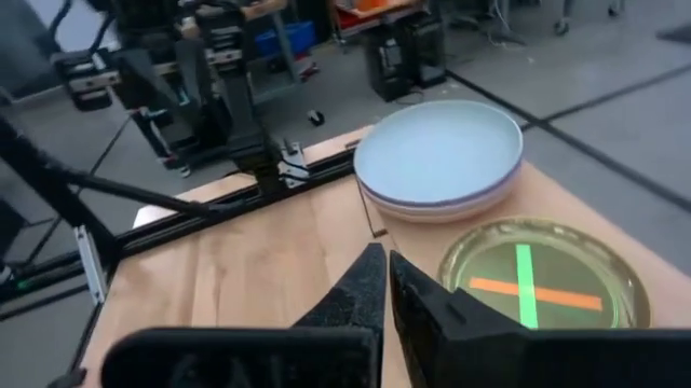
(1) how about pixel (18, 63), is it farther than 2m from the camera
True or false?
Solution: True.
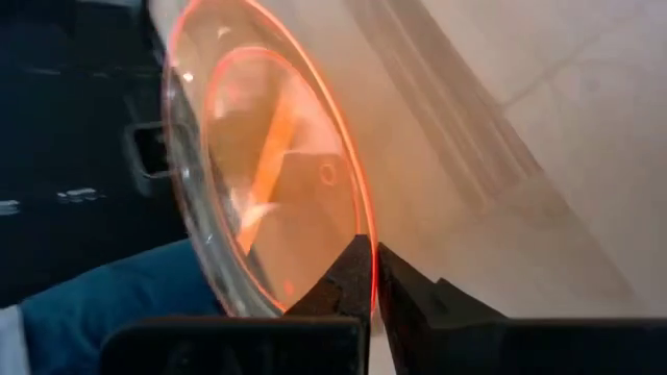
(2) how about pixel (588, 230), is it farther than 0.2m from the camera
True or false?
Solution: False.
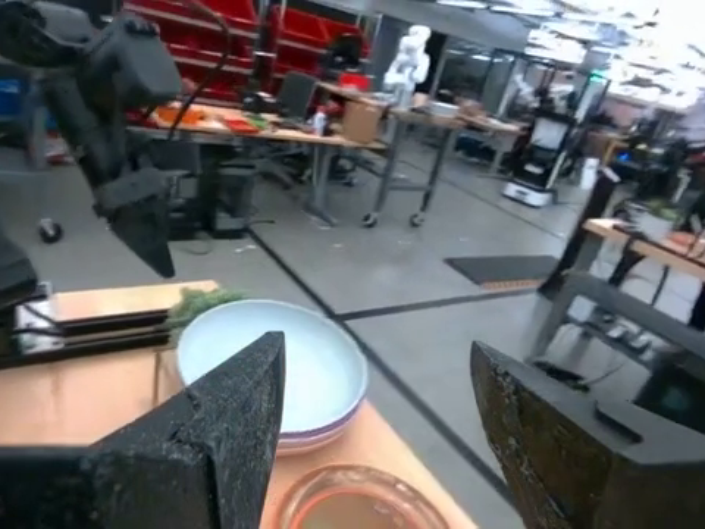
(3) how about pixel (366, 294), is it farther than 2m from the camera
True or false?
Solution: True.
